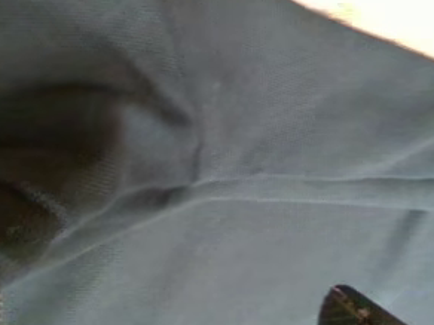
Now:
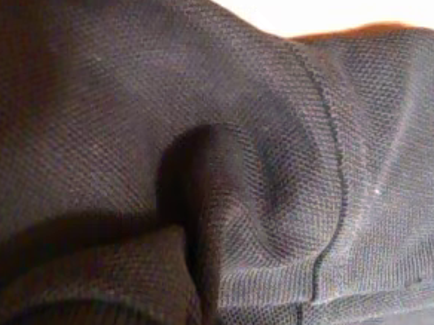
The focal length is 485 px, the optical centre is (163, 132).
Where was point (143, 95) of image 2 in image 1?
[59, 2]
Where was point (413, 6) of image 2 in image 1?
out of view
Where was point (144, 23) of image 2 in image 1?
out of view
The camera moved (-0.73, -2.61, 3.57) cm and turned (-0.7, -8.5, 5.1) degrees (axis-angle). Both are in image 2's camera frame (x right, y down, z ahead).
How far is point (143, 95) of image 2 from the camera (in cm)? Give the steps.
Same point in image 1: (59, 2)
Lens distortion: small
With the camera's turn undone = (59, 2) rotated by (0.7, 8.5, -5.1) degrees = (121, 5)
Parallax in y = 5 − 95 = -90 px
Pixels from centre = 5 − 132 = -127 px
Depth = (focal length × move down − pixels from centre × move ahead) / parallax = (485 × (-2.61) − (-127) × 3.57) / (-90) = (-1265.85 − (-453.39)) / (-90) = -812.46 / (-90) = 9.0 cm
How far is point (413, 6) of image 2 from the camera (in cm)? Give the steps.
Same point in image 1: out of view, so can't triangulate
Depth by eye ≈ 10.4 cm
